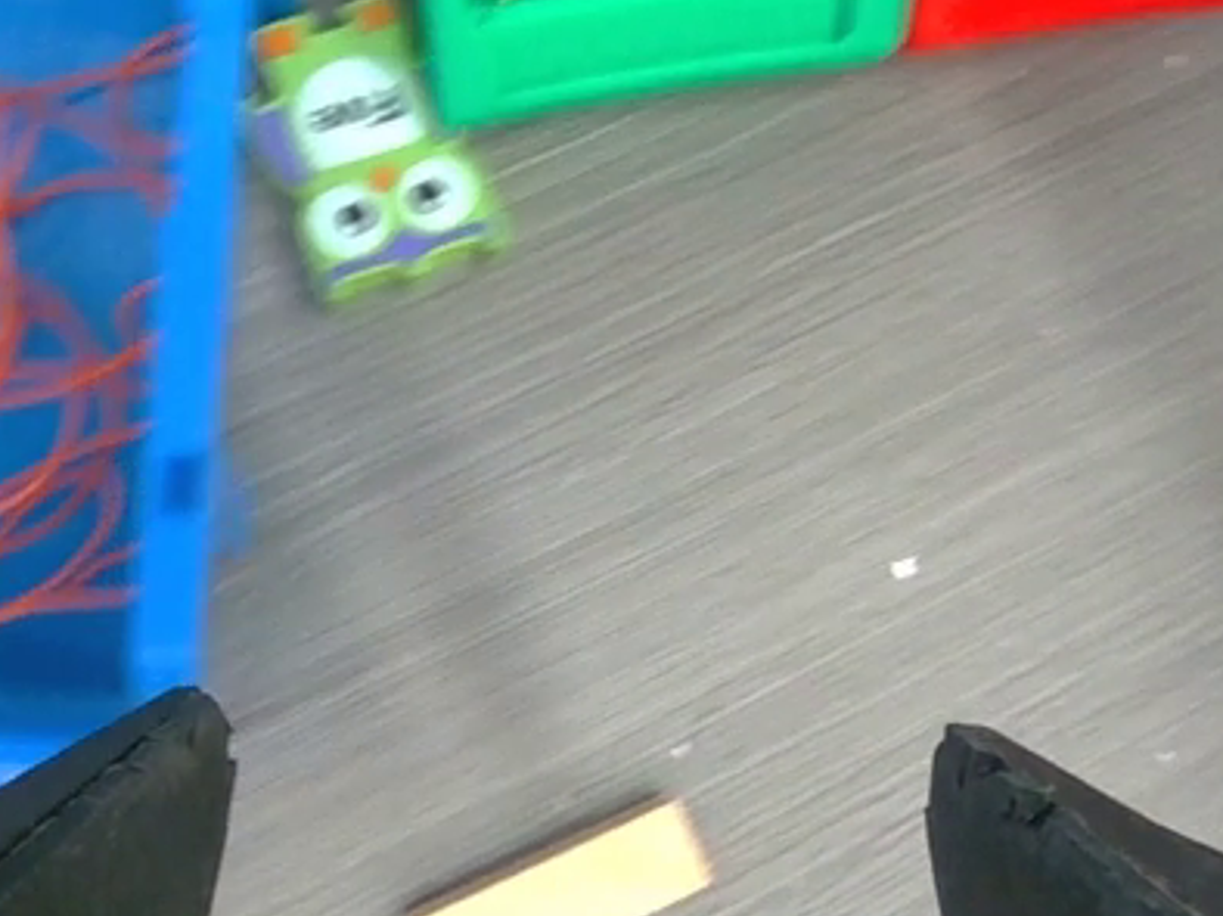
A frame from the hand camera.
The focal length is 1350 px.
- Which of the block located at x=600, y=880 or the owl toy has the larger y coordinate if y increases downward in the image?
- the block
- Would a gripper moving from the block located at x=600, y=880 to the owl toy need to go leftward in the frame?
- yes
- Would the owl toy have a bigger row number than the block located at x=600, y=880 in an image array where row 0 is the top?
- no
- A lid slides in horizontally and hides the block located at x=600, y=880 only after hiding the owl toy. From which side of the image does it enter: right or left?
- left
